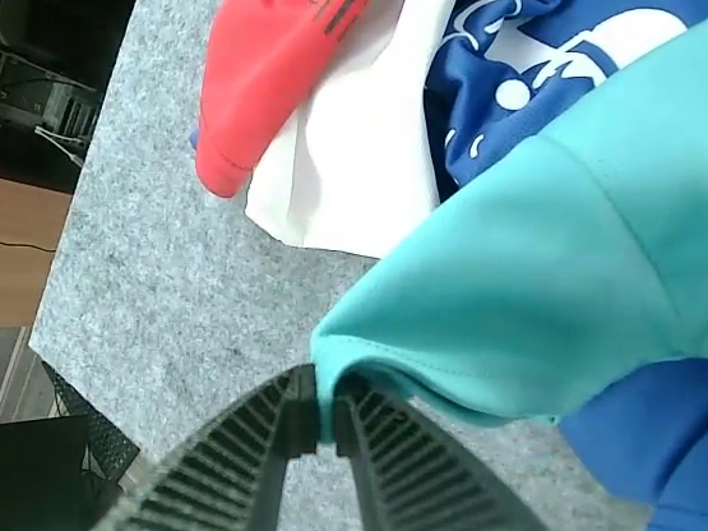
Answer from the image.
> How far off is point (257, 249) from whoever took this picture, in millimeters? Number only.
278
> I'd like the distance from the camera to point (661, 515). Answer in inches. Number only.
6.4
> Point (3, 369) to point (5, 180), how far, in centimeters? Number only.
62.7
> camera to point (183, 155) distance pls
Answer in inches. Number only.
12.2
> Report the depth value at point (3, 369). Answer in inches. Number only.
63.0
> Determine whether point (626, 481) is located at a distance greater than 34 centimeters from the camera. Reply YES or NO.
NO.
